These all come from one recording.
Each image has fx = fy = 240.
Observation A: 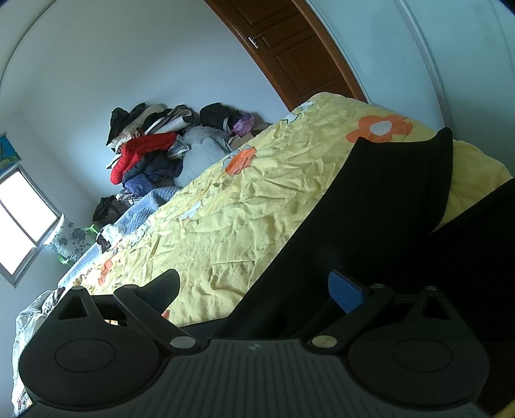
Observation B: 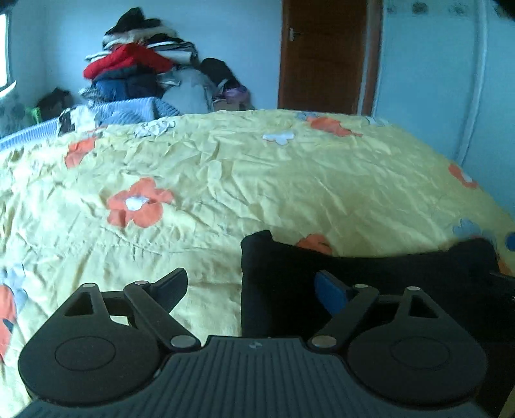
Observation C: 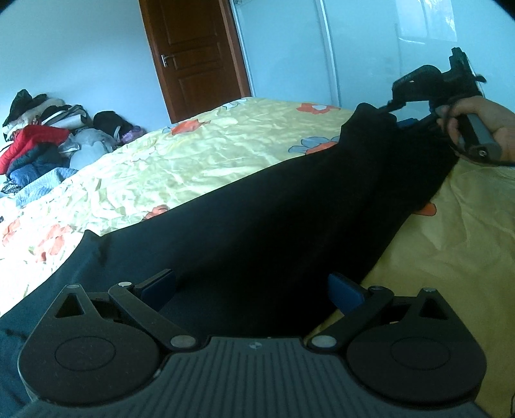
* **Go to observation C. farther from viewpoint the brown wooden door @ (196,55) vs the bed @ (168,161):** the brown wooden door
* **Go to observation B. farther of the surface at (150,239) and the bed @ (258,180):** the bed @ (258,180)
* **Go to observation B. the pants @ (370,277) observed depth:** 17.2 centimeters
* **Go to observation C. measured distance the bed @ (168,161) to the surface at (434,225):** 40.6 centimeters
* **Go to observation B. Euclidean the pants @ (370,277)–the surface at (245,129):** 38.4 centimeters
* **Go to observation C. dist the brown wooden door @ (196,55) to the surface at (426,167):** 247.2 centimeters
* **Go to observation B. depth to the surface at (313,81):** 203.5 centimeters
